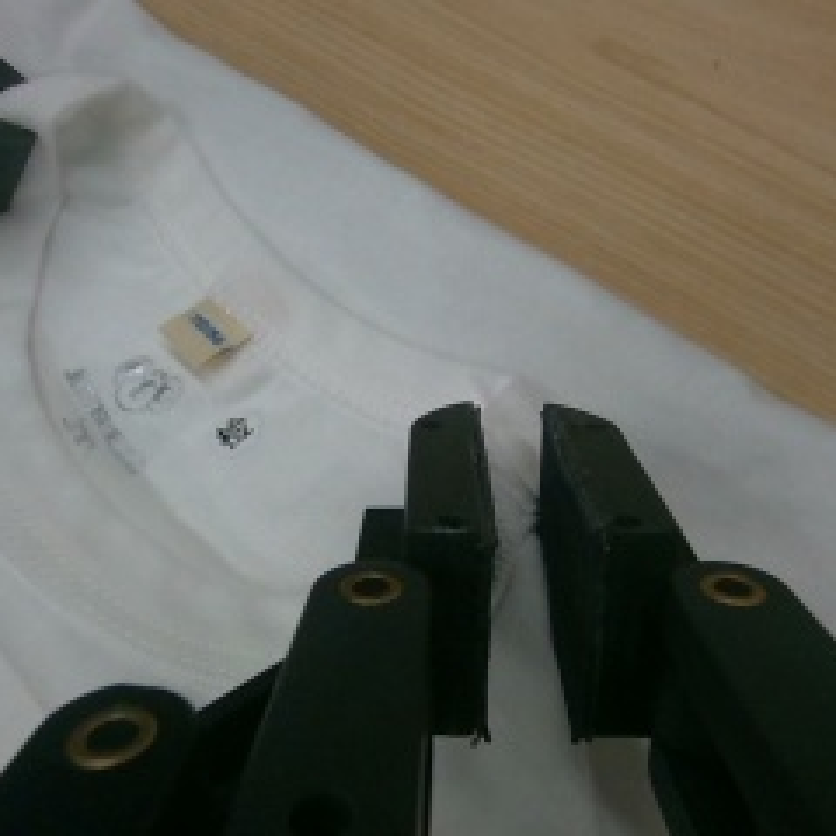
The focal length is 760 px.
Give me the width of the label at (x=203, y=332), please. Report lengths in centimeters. 1.2 centimeters
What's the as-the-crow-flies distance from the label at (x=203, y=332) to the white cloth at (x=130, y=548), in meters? 0.046 meters
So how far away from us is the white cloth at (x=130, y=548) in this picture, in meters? 0.104 meters
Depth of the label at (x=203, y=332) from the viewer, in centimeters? 13.6 centimeters
